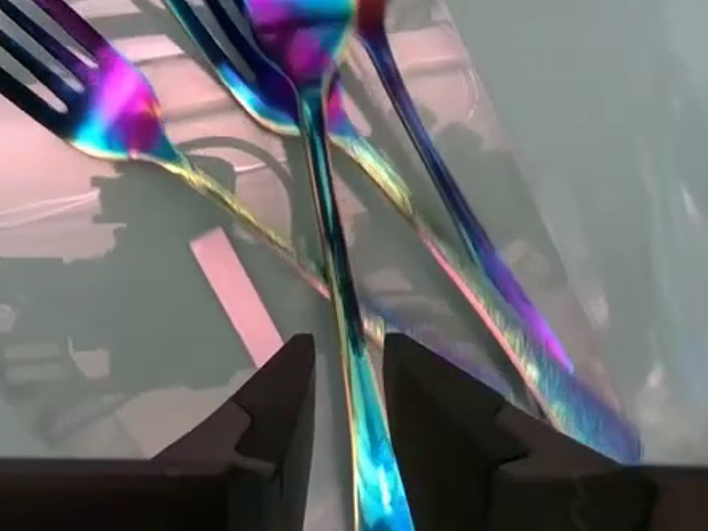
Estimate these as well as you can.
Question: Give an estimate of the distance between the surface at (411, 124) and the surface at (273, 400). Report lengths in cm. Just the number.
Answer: 9.5

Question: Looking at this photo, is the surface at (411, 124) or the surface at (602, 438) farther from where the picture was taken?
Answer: surface at (602, 438)

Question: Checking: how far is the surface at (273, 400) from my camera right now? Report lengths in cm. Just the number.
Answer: 7.2

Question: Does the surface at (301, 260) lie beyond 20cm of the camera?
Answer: No

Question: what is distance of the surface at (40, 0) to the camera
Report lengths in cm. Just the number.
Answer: 10.8

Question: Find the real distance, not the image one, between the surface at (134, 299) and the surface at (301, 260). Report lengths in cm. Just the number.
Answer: 4.4

